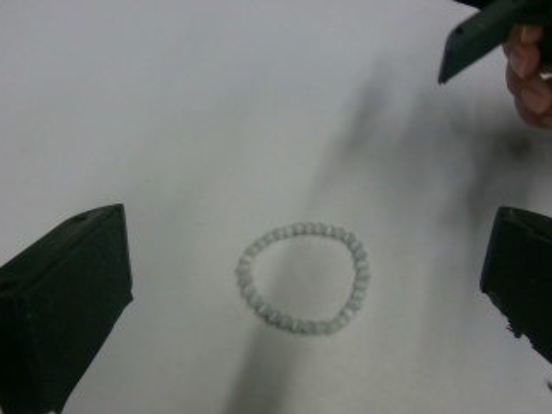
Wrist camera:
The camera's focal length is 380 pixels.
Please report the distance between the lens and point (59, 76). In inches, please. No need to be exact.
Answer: About 10 inches
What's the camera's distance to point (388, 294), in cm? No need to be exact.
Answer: About 20 centimeters
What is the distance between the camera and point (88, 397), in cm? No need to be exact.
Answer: About 15 centimeters
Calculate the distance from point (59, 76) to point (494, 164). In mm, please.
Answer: About 297 millimeters
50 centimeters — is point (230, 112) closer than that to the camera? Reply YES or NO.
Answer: YES
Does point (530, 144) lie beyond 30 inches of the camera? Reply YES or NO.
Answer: NO
